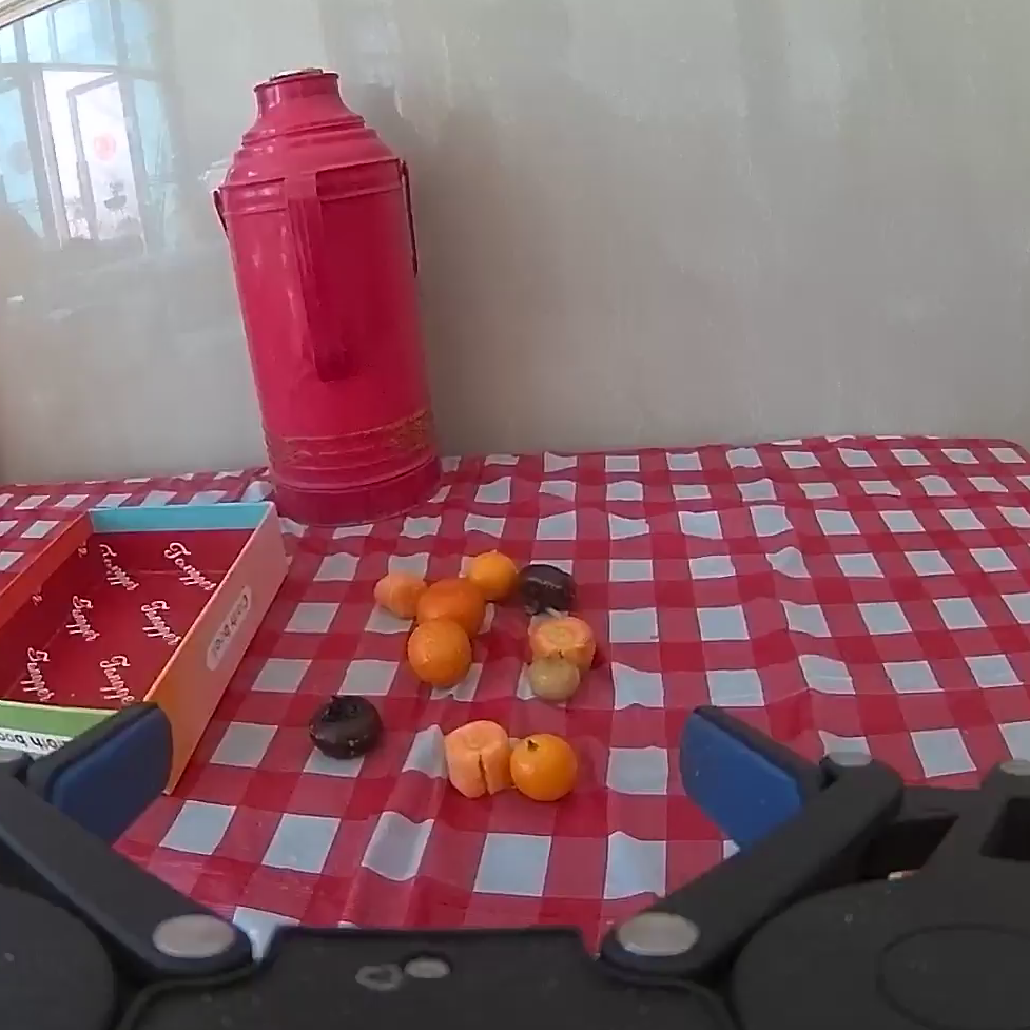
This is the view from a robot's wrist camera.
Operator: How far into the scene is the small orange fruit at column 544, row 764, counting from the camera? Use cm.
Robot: 34.4 cm.
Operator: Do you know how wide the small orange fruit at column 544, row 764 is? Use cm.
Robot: My estimate is 3.1 cm.
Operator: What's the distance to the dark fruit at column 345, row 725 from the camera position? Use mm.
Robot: Approximately 396 mm.
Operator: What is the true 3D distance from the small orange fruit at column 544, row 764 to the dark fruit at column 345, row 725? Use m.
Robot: About 0.109 m, straight-line.
